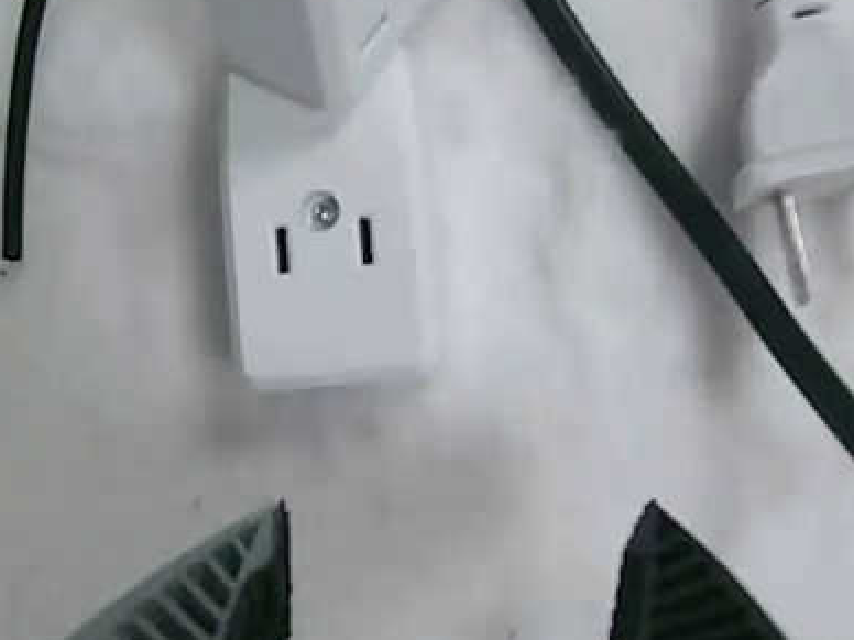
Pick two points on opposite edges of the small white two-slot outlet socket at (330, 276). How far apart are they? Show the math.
Actual size ≈ 3.8 cm
Endpoints: (317, 110), (339, 382)
Apparent size = sqrt((339 - 317)^2 + (382 - 110)^2) = 273 px
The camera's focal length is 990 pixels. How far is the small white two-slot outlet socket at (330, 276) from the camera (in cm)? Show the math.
Distance = focal length * actual size / apparent size = 990 * 3.8 / 273 = 13.8 cm
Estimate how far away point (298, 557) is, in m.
0.16
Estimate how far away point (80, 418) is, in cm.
17.0
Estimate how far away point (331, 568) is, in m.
0.16
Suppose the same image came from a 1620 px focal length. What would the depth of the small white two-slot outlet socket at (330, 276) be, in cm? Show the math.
Distance = focal length * actual size / apparent size = 1620 * 3.8 / 273 = 22.5 cm
